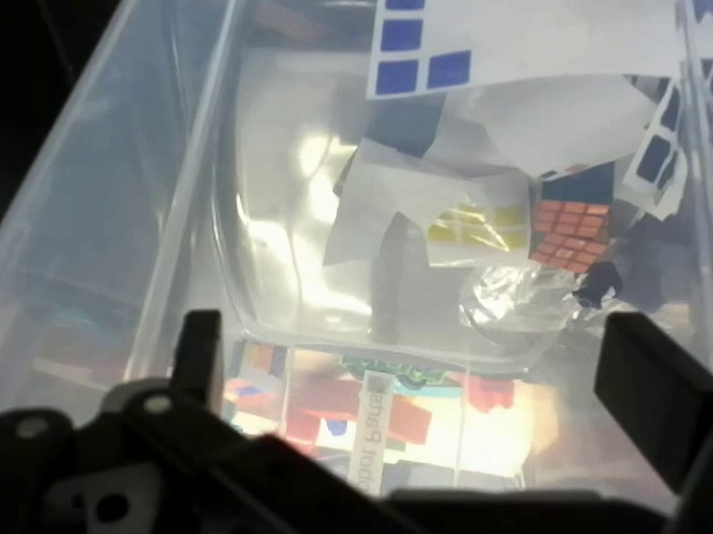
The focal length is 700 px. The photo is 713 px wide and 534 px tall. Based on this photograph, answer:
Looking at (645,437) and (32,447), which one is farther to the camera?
(645,437)

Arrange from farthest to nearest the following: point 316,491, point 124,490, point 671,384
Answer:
point 671,384
point 124,490
point 316,491

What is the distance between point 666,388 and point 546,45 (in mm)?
155

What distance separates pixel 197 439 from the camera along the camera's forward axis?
0.337ft

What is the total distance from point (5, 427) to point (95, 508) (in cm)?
2.0

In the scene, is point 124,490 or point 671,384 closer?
point 124,490

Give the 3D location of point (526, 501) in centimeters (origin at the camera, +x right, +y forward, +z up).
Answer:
(2.3, 10.0, -3.2)

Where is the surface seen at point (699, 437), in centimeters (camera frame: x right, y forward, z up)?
(6.1, 13.3, -3.1)

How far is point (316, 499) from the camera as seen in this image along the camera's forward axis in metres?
0.087

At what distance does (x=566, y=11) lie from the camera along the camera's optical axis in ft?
0.840

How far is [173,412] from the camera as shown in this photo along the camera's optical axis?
11.0 centimetres

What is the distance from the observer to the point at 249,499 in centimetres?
8.5

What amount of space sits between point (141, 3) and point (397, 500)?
20.9cm

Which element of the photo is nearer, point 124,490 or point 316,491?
point 316,491

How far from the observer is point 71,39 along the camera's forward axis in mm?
325

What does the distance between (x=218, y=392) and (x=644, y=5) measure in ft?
0.687

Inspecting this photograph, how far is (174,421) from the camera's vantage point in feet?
0.353

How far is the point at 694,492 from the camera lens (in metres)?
0.095

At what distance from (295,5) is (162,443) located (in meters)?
0.218

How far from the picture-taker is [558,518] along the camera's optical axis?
0.096 m

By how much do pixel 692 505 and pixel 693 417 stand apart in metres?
0.047

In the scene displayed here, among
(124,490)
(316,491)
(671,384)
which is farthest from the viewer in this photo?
(671,384)

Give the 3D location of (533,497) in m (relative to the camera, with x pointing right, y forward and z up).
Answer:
(0.024, 0.101, -0.032)
